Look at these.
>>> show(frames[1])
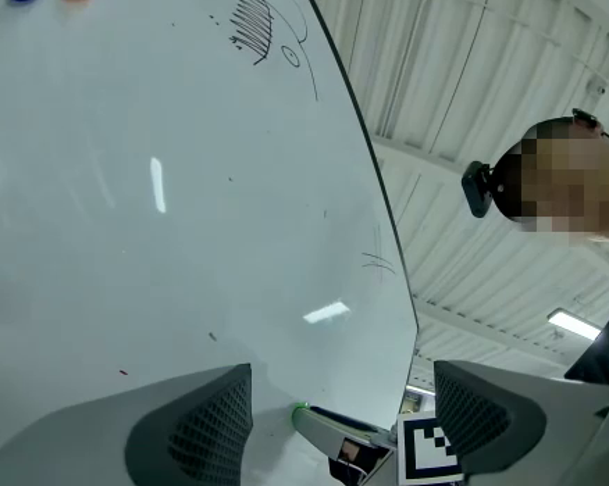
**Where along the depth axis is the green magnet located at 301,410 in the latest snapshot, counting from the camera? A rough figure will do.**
Relative to the camera, the green magnet located at 301,410 in the latest snapshot sits at a depth of 20 cm.

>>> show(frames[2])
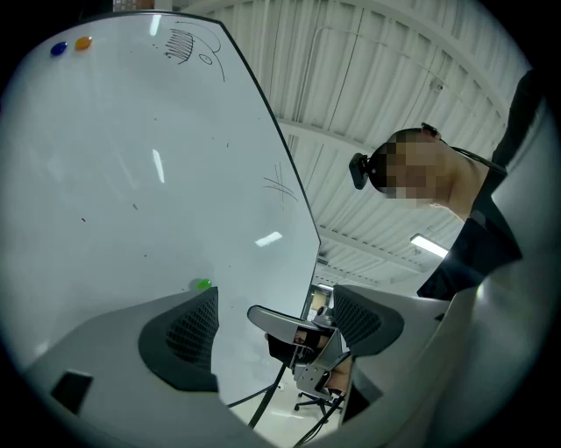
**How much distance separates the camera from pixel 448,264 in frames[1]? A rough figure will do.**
The estimated depth of pixel 448,264 in frames[1] from the camera is 161 cm.

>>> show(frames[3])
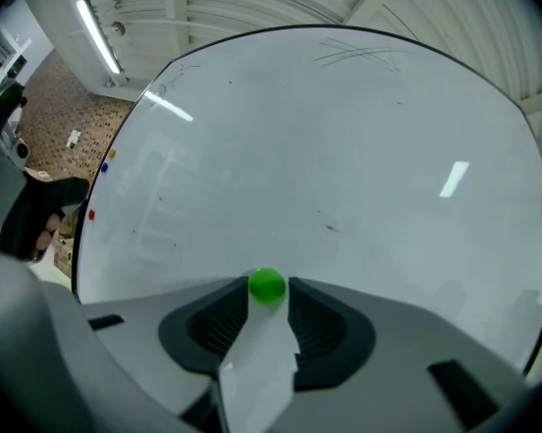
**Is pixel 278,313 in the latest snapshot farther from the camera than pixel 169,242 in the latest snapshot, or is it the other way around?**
Of pixel 278,313 in the latest snapshot and pixel 169,242 in the latest snapshot, the camera is farther from pixel 169,242 in the latest snapshot.

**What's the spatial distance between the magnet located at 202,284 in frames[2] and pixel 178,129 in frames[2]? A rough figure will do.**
The distance separating the magnet located at 202,284 in frames[2] and pixel 178,129 in frames[2] is roughly 26 cm.

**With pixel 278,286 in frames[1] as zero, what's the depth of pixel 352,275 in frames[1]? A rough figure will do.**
Pixel 352,275 in frames[1] is farther from the camera than pixel 278,286 in frames[1] by 10 cm.

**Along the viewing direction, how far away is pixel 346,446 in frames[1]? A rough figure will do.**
The image puts pixel 346,446 in frames[1] at a depth of 14 cm.

